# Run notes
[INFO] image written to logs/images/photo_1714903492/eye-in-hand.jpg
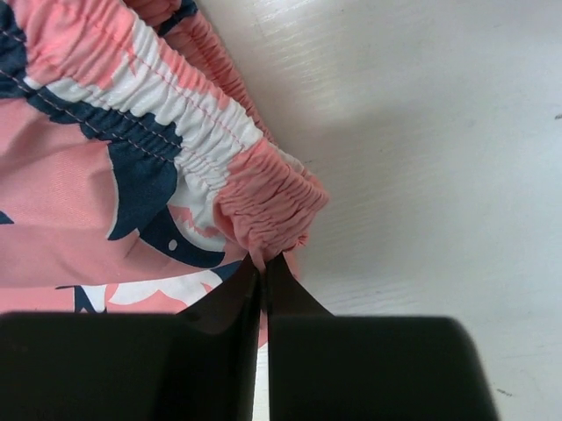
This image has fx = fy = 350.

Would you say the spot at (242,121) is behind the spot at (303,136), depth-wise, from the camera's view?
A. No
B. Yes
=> A
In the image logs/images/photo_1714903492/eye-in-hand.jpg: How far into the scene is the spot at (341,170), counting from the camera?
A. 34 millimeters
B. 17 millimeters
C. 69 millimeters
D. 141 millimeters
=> D
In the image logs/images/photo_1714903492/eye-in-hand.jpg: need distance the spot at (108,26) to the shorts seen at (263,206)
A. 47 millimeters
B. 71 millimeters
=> B
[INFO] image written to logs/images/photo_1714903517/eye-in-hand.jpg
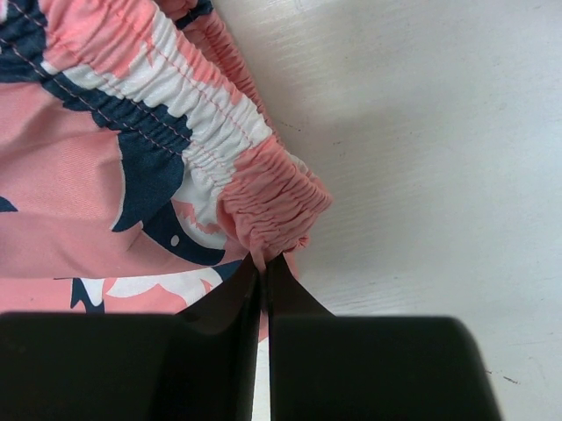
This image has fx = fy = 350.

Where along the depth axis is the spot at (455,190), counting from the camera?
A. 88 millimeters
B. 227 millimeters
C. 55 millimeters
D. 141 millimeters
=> D
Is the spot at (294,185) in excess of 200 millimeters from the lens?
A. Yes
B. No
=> B
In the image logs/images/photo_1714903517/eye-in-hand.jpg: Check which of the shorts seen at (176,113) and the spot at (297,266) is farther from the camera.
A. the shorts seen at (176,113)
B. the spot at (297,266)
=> B
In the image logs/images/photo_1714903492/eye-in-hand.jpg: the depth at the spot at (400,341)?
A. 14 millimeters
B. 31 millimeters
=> B
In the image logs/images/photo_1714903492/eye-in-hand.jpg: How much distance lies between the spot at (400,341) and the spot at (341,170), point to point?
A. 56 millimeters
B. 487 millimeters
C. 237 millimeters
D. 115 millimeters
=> D
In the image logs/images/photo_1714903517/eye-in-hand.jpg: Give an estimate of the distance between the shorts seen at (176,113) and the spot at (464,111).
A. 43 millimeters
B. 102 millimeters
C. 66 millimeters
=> B
